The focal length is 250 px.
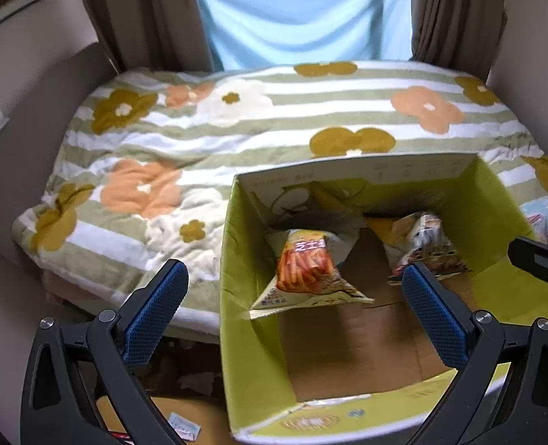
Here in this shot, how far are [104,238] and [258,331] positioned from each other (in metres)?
0.496

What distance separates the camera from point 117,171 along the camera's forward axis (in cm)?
66.3

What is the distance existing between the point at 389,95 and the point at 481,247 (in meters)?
0.757

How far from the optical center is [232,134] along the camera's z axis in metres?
0.782

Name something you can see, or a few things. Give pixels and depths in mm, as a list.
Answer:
- open cardboard box (251, 289): 253 mm
- striped flowered blanket (255, 123): 791 mm

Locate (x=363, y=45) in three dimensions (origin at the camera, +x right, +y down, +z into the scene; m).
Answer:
(0.484, -0.963, 1.084)

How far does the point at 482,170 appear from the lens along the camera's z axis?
0.226 meters

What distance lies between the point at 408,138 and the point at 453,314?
76.3cm

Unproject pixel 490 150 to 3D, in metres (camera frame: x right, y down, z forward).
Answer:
(0.732, -0.220, 0.601)

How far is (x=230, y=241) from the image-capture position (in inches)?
9.02

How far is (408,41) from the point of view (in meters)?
0.929

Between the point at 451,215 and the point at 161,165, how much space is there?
763 mm

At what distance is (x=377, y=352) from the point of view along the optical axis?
249 millimetres

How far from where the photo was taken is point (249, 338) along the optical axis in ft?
0.696

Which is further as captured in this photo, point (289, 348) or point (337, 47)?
point (337, 47)

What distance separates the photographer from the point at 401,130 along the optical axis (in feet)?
2.279

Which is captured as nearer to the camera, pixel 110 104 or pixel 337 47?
pixel 110 104

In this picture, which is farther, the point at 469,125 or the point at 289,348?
the point at 469,125
